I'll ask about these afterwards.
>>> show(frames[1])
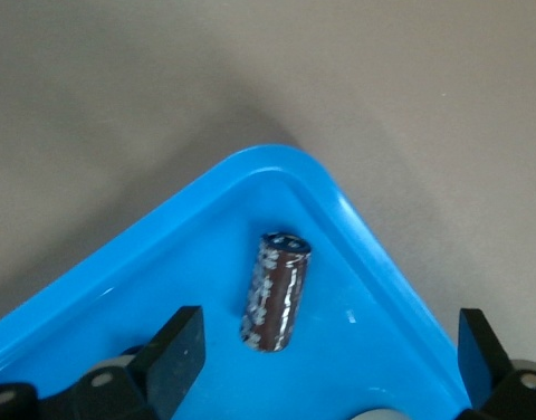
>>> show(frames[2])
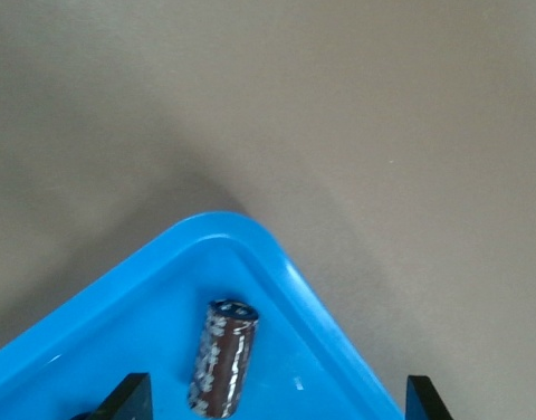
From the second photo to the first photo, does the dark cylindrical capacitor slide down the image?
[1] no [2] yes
1
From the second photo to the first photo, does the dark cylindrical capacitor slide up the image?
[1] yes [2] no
1
